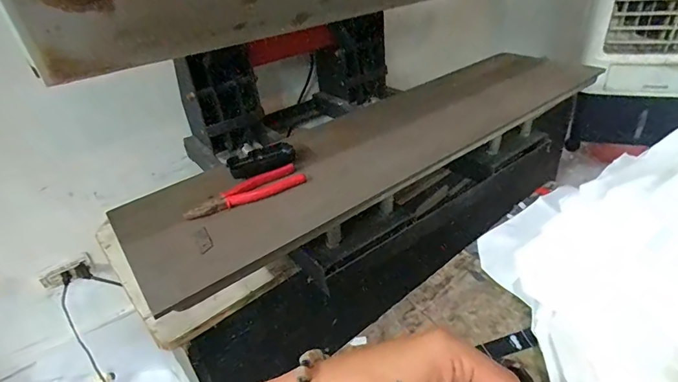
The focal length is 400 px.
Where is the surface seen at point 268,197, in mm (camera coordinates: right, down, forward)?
(-105, 9, 601)

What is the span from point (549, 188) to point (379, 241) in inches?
16.79

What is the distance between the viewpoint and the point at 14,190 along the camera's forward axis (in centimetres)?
89.5

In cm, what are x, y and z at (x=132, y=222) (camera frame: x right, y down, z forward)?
(-29.9, 4.5, 58.2)

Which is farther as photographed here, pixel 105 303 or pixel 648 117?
pixel 648 117

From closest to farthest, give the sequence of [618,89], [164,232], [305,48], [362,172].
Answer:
[164,232] → [362,172] → [305,48] → [618,89]

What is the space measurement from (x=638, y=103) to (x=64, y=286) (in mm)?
1696

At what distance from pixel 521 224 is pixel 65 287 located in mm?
1077

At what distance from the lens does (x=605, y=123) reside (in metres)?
1.29

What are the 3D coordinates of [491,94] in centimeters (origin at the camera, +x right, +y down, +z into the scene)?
(30.5, -19.3, 80.4)

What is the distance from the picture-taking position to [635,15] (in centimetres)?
115.7

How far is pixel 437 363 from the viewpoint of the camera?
24.6 centimetres

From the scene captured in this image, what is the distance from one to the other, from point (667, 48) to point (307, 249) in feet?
4.08

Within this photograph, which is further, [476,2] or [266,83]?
[476,2]

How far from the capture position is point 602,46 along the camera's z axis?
4.010ft

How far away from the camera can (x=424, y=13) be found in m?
1.42

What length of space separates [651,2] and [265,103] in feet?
3.69

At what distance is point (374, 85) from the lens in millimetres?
1206

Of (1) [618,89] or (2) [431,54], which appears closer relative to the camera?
(1) [618,89]

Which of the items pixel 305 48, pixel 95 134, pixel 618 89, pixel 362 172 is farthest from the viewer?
pixel 618 89

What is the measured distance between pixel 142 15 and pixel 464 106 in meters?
0.57

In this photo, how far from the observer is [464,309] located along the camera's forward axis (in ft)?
2.00

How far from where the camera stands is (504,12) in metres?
1.69
